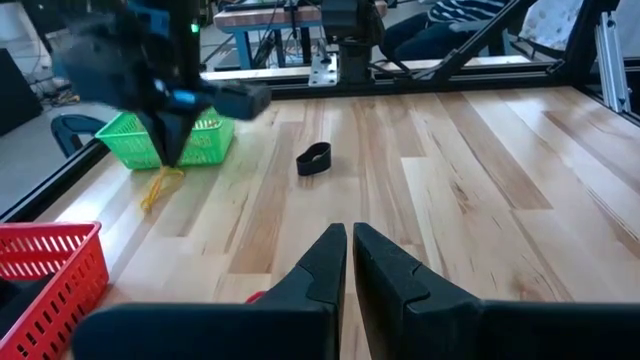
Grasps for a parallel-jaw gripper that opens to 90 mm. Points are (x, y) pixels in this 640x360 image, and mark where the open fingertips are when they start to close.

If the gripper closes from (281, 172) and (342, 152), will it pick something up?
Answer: No

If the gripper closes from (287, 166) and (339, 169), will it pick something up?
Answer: No

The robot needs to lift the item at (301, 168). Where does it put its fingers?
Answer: [[284, 177], [347, 157]]

